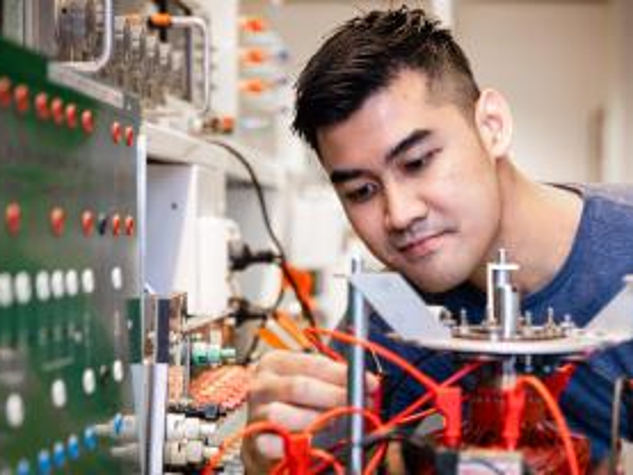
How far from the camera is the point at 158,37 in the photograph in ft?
7.56

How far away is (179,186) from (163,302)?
66 cm

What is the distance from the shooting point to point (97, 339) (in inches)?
45.2

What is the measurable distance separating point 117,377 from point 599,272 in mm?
708

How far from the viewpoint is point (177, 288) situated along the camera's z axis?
6.31 ft

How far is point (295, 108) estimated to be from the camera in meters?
1.53

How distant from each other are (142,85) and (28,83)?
3.69 feet

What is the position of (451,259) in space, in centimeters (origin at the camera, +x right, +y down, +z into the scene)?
(17, 3, 151)

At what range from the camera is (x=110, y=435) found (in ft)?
3.94

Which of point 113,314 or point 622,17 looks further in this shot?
point 622,17

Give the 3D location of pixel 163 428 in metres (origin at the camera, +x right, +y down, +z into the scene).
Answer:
(-0.17, 0.21, 1.33)

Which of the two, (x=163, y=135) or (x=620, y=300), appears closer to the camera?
(x=620, y=300)

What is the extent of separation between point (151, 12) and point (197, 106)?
213mm

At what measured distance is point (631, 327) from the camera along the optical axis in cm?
106

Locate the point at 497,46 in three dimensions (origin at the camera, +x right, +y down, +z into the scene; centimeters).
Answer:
(131, -140, 895)

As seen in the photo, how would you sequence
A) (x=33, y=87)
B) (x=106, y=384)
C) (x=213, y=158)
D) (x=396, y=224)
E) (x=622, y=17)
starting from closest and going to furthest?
(x=33, y=87)
(x=106, y=384)
(x=396, y=224)
(x=213, y=158)
(x=622, y=17)

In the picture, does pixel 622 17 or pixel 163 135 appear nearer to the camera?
pixel 163 135

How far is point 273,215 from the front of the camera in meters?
3.52

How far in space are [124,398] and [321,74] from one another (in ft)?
1.64

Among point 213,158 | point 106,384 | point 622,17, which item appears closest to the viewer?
point 106,384

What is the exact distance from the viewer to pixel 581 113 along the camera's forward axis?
9.02 m

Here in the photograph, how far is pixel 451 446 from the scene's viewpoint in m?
1.03

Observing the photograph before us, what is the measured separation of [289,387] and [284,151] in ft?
10.9
